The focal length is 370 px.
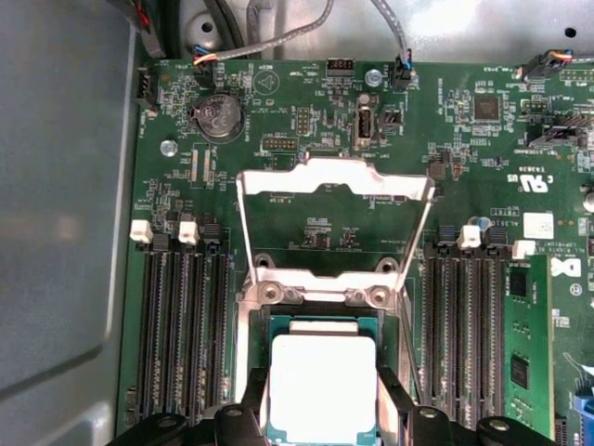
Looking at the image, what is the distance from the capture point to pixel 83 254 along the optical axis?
5.55 inches

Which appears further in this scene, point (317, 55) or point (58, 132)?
point (317, 55)

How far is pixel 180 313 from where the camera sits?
0.163 metres

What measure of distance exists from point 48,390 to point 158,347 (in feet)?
0.148

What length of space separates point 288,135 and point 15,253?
0.371 ft

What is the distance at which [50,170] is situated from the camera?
0.121 meters

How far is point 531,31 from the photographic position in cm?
18.4

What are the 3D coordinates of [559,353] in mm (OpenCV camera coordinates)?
(114, 55, 157)

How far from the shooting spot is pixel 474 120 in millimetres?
167

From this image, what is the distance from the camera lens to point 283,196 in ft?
0.551

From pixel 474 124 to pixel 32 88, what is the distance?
17.2 centimetres

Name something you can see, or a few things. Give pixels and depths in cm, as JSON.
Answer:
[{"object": "cover", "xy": [336, 179], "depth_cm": 11.3}, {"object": "green board", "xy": [306, 103], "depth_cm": 17.1}]

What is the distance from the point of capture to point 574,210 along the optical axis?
16.2 cm

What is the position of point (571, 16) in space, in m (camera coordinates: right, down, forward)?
(0.138, -0.107, 0.184)

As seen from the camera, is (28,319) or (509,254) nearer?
(28,319)

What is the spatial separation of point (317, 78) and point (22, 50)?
11.3 centimetres

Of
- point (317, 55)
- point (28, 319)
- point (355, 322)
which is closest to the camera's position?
point (28, 319)

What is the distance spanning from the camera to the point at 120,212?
16.5 cm
